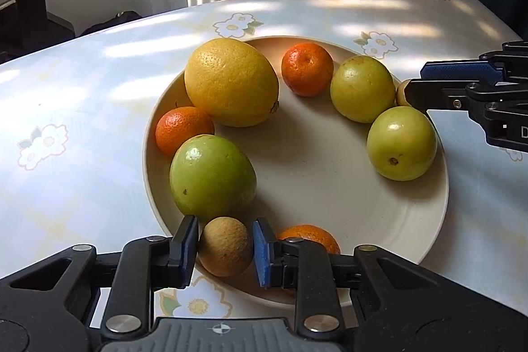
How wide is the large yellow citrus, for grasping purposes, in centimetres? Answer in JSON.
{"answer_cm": 6.3}
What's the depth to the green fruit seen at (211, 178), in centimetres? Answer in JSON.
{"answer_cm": 16.4}
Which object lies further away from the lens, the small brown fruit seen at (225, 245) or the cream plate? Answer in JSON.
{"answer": "cream plate"}
